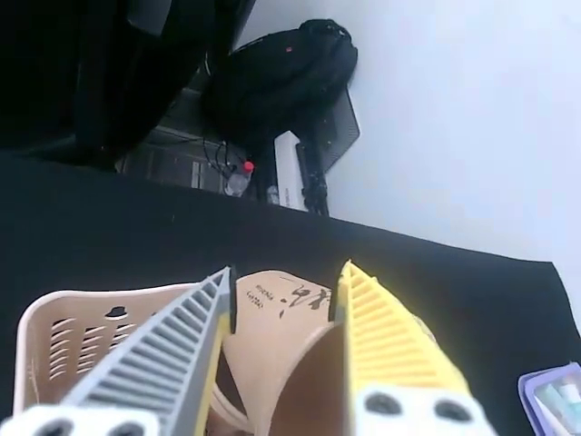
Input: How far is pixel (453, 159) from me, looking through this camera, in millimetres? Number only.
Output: 852
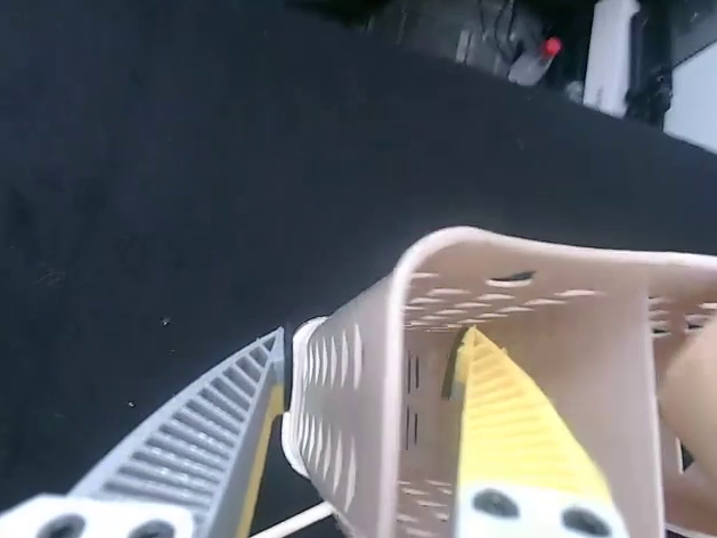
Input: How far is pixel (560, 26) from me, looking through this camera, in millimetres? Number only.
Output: 1084
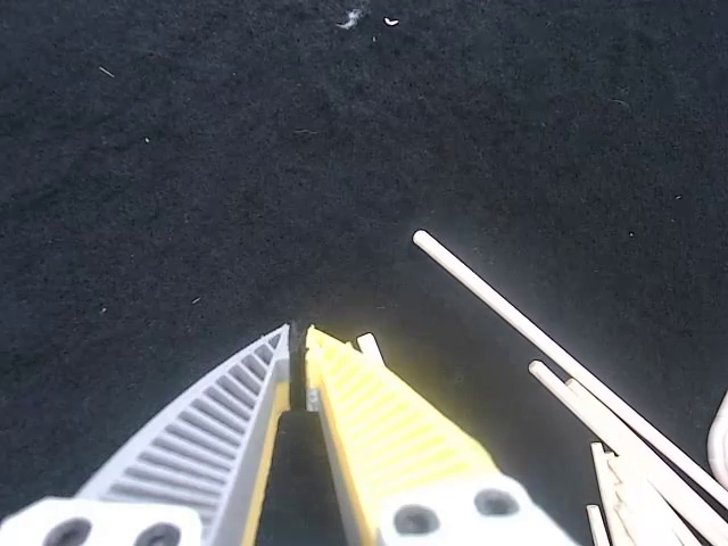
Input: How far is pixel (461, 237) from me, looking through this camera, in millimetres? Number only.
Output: 203
